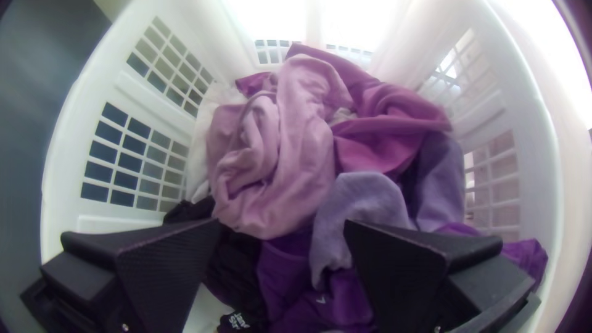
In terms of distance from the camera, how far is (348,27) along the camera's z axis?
0.253 m

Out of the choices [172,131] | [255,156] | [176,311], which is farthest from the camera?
[172,131]

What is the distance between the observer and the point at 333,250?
135 millimetres

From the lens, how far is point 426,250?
4.7cm

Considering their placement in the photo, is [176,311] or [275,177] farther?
[275,177]

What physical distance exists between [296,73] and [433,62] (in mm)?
183

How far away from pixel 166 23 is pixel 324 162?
25.7 cm

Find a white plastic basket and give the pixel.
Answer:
(67, 145)

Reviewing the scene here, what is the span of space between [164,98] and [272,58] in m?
0.203

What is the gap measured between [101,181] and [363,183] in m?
0.236

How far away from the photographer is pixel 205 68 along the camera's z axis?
290mm

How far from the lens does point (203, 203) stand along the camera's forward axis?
23.0 cm

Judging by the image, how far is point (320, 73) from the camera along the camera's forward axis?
0.242m

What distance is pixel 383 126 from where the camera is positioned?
19.1cm

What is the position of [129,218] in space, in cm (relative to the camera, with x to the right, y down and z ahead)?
(-17.4, 5.5, 19.5)

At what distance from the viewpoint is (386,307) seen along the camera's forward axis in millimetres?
64

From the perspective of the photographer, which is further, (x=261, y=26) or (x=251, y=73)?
(x=251, y=73)

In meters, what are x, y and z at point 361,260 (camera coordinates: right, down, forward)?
(0.037, 0.042, 0.087)
